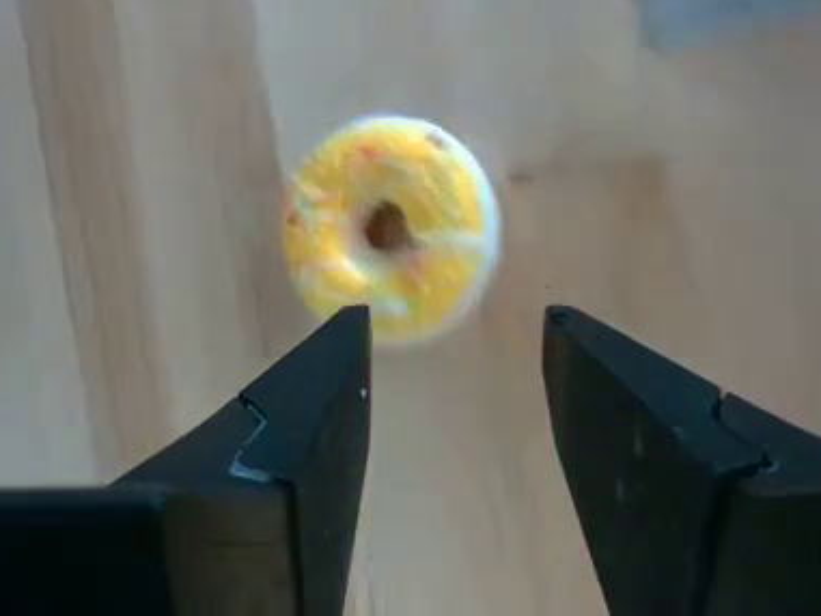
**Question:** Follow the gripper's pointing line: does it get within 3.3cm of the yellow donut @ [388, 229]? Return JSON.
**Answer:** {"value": true}

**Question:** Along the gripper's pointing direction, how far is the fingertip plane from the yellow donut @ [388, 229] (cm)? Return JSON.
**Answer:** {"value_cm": 4.5}

